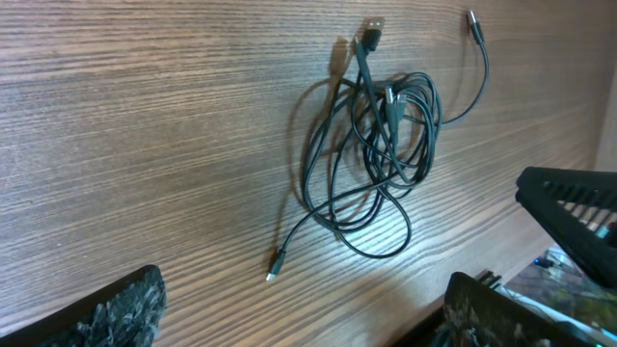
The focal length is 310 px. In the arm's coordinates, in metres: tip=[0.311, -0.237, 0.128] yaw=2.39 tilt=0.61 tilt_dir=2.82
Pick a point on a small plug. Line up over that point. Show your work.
Small plug: pixel (275, 269)
Going straight down, the gripper lands at: (196, 184)
Error right in the picture ≈ 0.058 m
Error up in the picture ≈ -0.080 m
Picture right, in the arm's axes = (cos(yaw), sin(yaw)) = (cos(2.39), sin(2.39)) = (-0.731, 0.683)
Picture up, in the arm's axes = (-sin(yaw), cos(yaw)) = (-0.683, -0.731)
Move = error right × picture right + error up × picture up = 0.058 × (-0.731, 0.683) + (-0.080) × (-0.683, -0.731) = (0.012, 0.098) m
Goal = tip + move = (0.311, -0.237) + (0.012, 0.098) = (0.323, -0.139) m
Distance to move = √(0.012² + 0.098²) = 0.099 m
Already lined up (within 0.02 m)? 0.099 ≥ 0.02, so no
